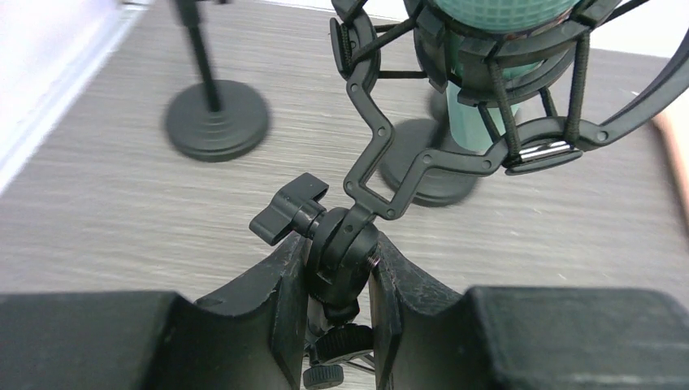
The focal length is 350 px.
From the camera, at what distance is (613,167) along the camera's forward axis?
0.401 metres

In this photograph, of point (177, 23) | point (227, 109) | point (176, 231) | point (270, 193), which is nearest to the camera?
point (176, 231)

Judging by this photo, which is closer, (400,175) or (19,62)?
(400,175)

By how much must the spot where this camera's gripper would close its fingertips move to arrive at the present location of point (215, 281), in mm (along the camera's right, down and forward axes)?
(-103, 51, 137)

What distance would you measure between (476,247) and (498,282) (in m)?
0.036

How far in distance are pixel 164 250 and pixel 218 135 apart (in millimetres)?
124

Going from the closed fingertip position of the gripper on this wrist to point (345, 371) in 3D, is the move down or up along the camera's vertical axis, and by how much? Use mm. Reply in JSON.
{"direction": "down", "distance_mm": 110}

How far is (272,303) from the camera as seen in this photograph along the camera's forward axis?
0.249 feet

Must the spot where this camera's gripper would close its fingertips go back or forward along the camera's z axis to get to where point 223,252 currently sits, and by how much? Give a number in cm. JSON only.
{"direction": "forward", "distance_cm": 15.2}

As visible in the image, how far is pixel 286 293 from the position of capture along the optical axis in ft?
0.291

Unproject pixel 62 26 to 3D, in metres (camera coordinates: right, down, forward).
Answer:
(-0.373, -0.226, 0.458)

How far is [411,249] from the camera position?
31.9 centimetres

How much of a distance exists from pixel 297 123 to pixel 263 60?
0.404ft

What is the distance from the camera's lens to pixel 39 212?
30.7cm

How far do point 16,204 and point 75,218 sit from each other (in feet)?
0.185

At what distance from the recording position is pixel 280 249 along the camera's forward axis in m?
0.120

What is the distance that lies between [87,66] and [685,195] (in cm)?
70.1

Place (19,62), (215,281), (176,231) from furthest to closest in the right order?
(19,62) > (176,231) > (215,281)

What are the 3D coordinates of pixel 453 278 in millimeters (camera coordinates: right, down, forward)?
(96, 71, 308)

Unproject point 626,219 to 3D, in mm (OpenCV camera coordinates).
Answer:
(293, 23, 360)

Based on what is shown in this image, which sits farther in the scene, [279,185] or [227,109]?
[227,109]

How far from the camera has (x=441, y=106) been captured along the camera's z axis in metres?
0.412

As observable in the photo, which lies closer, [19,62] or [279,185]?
[279,185]

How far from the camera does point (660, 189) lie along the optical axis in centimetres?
38.8

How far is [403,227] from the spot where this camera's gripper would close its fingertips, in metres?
0.192

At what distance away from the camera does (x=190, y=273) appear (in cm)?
28.9

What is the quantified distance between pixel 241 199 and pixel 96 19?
42.0 centimetres
